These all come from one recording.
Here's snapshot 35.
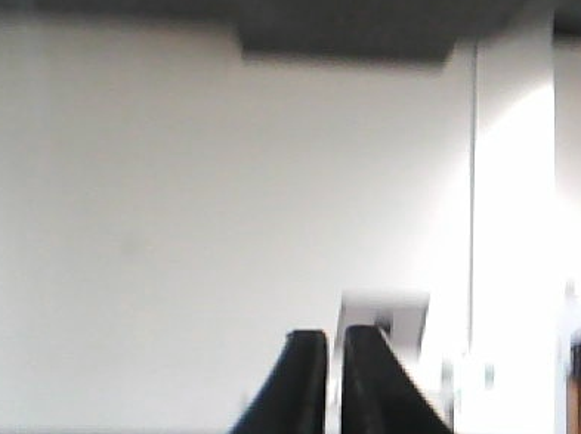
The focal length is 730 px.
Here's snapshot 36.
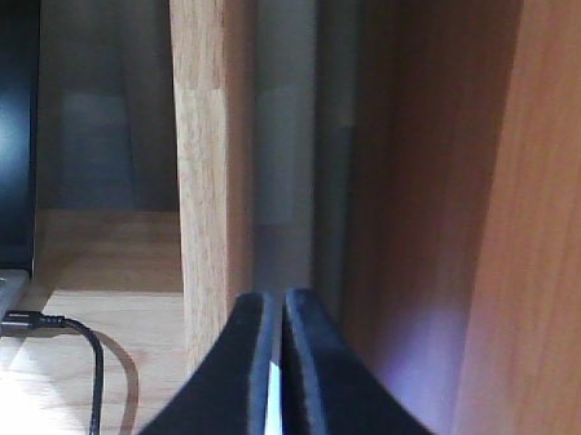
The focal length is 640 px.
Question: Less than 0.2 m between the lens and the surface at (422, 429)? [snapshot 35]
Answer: Yes

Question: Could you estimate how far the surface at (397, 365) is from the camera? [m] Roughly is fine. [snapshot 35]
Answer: 0.10 m

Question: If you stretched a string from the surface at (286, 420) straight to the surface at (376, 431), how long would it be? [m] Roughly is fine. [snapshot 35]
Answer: 0.01 m

